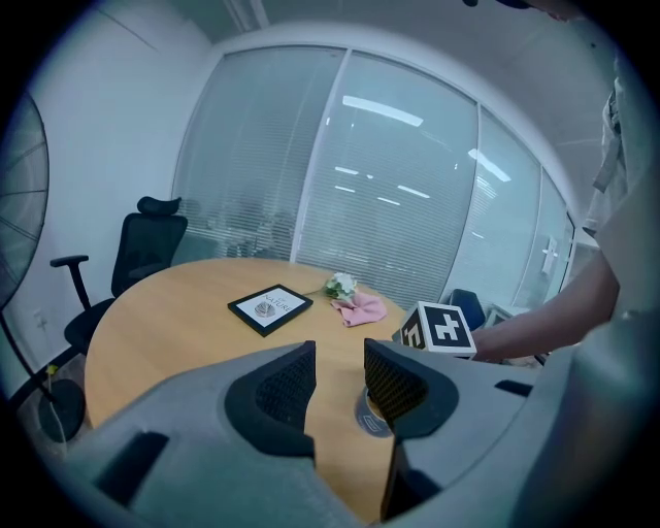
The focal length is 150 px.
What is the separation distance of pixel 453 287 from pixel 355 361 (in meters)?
1.035

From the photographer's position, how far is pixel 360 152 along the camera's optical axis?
76.3 cm

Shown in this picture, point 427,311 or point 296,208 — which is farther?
point 296,208

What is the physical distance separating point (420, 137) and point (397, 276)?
35.19 inches

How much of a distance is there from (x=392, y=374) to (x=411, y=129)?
1.182 metres

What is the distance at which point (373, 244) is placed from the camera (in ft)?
2.939

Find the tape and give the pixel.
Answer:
(371, 418)

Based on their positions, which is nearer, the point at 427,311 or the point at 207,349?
the point at 427,311

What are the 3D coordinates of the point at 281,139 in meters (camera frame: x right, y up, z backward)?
(-0.310, 0.735, -0.749)

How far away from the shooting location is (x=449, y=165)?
2.510ft

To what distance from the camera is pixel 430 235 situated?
0.880m

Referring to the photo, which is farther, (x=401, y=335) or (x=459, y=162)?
(x=459, y=162)

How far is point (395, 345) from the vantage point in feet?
0.308

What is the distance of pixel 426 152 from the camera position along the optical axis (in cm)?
75.1

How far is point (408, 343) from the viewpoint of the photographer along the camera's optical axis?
0.165 metres

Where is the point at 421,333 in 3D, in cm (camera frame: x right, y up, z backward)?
(9.4, -7.5, -14.8)

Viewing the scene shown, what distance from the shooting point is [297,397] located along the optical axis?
8.1cm

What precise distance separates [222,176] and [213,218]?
10.72 inches
